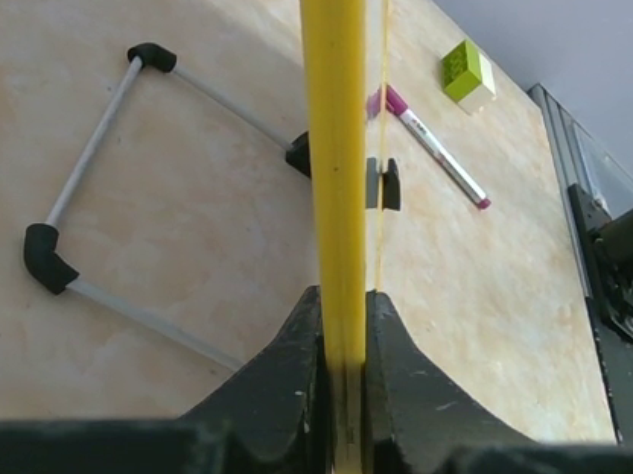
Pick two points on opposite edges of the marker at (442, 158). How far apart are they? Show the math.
Real span ≈ 11.8 cm
Opposite edges: (387, 95), (485, 207)
Span in the image = √((485 - 387)² + (207 - 95)²) = 149 px
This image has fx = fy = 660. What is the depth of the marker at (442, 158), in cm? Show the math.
Distance from the camera = focal length × real span / span in the image = 660 × 11.8 / 149 = 52.3 cm
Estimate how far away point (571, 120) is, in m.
0.904
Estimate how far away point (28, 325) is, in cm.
21.6
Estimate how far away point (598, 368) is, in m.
0.522
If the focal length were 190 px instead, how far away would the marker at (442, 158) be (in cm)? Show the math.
Distance from the camera = focal length × real span / span in the image = 190 × 11.8 / 149 = 15.0 cm
